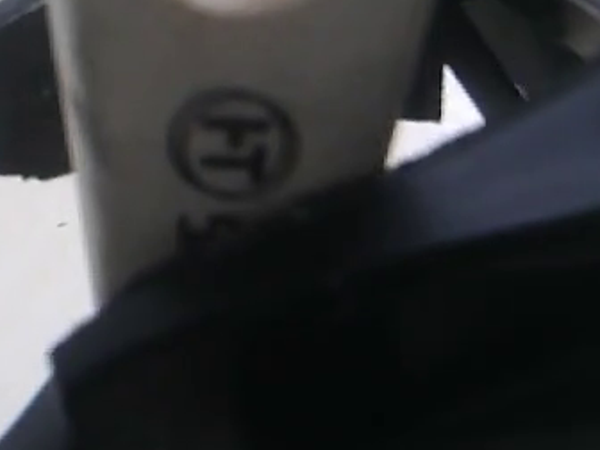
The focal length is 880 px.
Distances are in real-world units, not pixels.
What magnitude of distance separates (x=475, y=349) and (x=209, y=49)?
27 mm

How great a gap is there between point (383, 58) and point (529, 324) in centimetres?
2.0

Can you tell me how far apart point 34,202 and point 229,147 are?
14.61 inches

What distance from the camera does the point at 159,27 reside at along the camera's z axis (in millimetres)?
55

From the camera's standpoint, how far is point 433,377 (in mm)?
63

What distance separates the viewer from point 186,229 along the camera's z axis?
0.068 meters

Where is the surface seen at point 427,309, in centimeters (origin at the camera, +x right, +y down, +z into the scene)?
(0.8, 0.6, 6.0)

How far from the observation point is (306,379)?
65 millimetres

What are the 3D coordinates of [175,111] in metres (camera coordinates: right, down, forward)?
(-0.008, -0.008, 0.059)

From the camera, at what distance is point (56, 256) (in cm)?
39.6

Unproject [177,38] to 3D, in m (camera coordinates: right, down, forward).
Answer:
(-0.008, -0.012, 0.055)

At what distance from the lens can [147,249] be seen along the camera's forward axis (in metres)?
0.070

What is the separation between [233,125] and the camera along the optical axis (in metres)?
0.061

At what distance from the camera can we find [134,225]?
0.067 meters

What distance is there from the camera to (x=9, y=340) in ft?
1.228

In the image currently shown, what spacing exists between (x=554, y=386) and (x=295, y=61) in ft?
0.090
